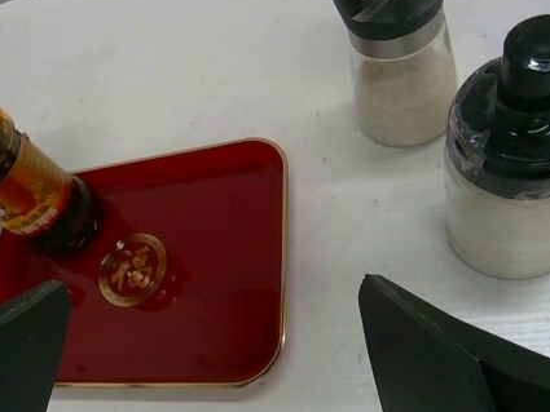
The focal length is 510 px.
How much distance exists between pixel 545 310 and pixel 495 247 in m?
0.050

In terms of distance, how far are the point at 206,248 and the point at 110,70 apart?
0.233 m

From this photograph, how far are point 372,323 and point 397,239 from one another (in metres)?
0.179

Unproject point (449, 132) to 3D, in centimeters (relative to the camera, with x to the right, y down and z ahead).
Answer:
(7.2, -3.0, 21.9)

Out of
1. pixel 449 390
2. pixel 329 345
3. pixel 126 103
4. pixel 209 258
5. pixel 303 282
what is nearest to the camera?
pixel 449 390

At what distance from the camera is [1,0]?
2.108 ft

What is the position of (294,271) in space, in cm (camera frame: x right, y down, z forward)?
(1.2, 4.1, 32.0)

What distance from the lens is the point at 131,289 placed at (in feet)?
1.132

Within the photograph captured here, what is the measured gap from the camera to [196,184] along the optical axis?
1.220 feet

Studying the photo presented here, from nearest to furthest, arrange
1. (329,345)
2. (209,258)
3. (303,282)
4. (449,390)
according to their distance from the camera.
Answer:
(449,390)
(329,345)
(303,282)
(209,258)

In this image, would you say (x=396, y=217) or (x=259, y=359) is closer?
(x=259, y=359)

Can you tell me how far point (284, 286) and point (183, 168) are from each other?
0.427 ft

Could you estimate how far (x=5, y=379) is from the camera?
10.1cm

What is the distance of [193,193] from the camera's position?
1.211ft

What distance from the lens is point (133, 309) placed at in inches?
13.31

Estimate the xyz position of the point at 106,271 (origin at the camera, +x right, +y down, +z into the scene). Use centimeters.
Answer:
(-12.2, 4.8, 35.9)

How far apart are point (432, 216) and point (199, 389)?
0.173 metres

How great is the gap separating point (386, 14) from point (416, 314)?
0.589 ft

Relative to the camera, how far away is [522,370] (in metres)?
0.080

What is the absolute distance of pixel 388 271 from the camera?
0.302 meters

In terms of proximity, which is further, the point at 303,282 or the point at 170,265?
the point at 170,265

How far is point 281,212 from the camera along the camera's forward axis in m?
0.337

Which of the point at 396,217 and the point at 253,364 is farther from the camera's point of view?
the point at 396,217
